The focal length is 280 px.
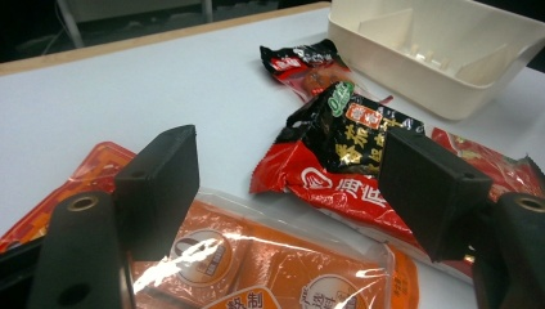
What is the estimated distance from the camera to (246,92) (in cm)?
33.1

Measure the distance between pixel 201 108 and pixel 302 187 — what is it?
15.5cm

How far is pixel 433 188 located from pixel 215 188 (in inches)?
6.87

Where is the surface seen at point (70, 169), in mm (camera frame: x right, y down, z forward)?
(-165, 12, 226)

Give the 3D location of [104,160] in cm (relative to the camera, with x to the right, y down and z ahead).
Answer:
(-13.4, 0.4, 22.1)

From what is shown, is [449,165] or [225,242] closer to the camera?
[449,165]

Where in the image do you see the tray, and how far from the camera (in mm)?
(438, 58), 413 mm

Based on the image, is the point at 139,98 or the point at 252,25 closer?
the point at 139,98

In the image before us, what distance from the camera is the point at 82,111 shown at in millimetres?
278

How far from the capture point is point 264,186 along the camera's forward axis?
20.4cm

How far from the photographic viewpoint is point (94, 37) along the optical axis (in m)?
1.792

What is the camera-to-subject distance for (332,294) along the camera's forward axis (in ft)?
0.513

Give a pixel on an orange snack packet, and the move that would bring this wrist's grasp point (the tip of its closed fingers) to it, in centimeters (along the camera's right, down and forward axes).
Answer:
[270,271], offset (-0.6, 7.3, 5.7)

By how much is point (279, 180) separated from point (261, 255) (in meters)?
0.053

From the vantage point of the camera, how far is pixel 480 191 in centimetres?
7.0

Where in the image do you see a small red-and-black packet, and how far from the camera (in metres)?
(305, 66), 0.363 metres

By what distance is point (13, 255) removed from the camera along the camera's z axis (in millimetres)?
61

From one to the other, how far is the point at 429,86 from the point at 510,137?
0.362ft

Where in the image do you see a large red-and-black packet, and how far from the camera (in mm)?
[341, 160], 242 mm

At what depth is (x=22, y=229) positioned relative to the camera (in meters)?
0.181

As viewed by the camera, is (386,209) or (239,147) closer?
(386,209)
